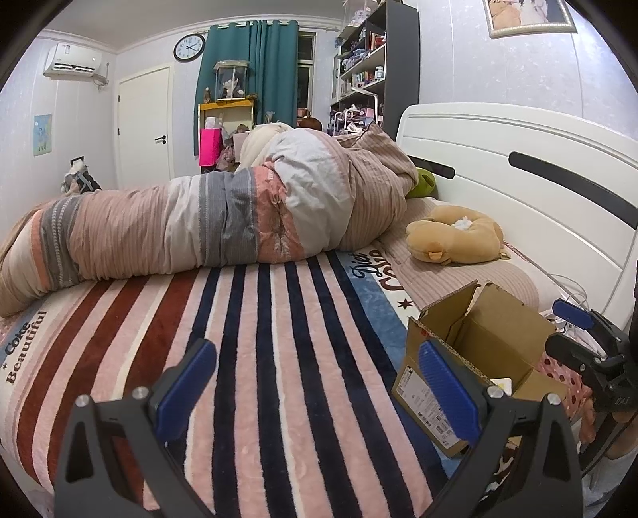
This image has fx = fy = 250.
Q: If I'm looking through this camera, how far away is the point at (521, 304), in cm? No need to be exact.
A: Approx. 27 cm
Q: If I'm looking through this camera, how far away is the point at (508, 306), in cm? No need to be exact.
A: Approx. 29 cm
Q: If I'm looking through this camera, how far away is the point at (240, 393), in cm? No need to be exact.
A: Approx. 33 cm
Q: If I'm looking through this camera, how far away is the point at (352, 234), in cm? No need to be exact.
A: Approx. 70 cm
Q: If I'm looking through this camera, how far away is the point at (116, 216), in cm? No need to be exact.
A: Approx. 46 cm
